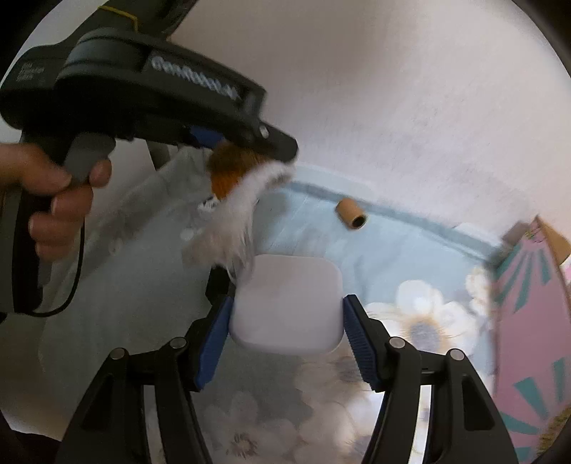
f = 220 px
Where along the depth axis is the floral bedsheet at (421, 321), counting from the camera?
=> About 17.3 centimetres.
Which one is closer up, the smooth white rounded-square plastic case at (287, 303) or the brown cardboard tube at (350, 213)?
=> The smooth white rounded-square plastic case.
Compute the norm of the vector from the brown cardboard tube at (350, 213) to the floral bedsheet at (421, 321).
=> About 14.1 centimetres.
